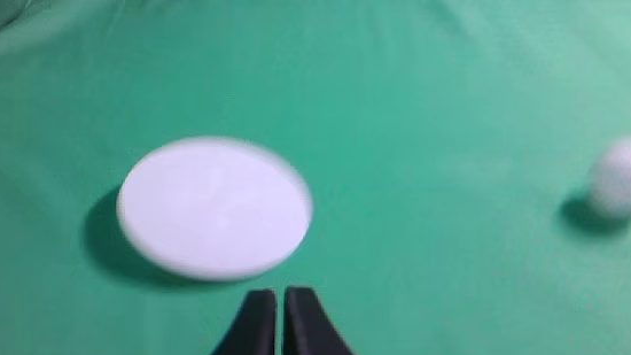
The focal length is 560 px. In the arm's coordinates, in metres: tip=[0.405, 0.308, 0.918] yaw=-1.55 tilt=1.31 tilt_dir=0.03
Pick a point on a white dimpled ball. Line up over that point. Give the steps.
White dimpled ball: at (614, 185)
Going straight down, the gripper lands: below the image
Offset right in the image ≈ 0.203 m
Offset up in the image ≈ 0.204 m
Image right, in the arm's axes = (cos(yaw), sin(yaw)) = (cos(-1.55), sin(-1.55)) = (0.021, -1.000)
Image up, in the arm's axes = (-sin(yaw), cos(yaw)) = (1.000, 0.021)
Move = offset right × image right + offset up × image up = 0.203 × (0.021, -1.000) + 0.204 × (1.000, 0.021) = (0.208, -0.199) m
Target = tip + move = (0.405, 0.308) + (0.208, -0.199) = (0.613, 0.109) m
Length of the move = √(0.208² + (-0.199)²) = 0.288 m
Lined up already (within 0.02 m)? 0.288 ≥ 0.02, so no
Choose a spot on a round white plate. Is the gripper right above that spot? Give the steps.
Round white plate: at (215, 208)
Going straight down, the gripper lands: below the image
Offset right in the image ≈ -0.039 m
Offset up in the image ≈ 0.191 m
Image right, in the arm's axes = (cos(yaw), sin(yaw)) = (cos(-1.55), sin(-1.55)) = (0.021, -1.000)
Image up, in the arm's axes = (-sin(yaw), cos(yaw)) = (1.000, 0.021)
Move = offset right × image right + offset up × image up = -0.039 × (0.021, -1.000) + 0.191 × (1.000, 0.021) = (0.190, 0.043) m
Target = tip + move = (0.405, 0.308) + (0.190, 0.043) = (0.595, 0.351) m
Length of the move = √(0.190² + 0.043²) = 0.195 m
Lined up (within 0.02 m)? 0.195 ≥ 0.02, so no
